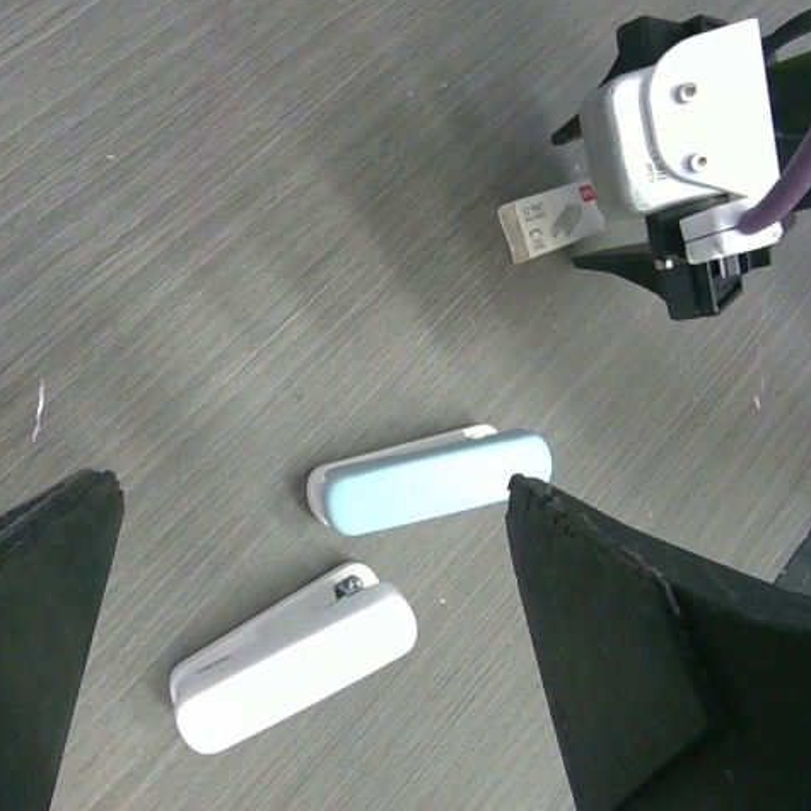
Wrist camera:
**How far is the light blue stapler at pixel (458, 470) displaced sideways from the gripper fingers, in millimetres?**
It's 61 millimetres right.

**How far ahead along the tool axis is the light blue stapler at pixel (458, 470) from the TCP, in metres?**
0.082 metres more.

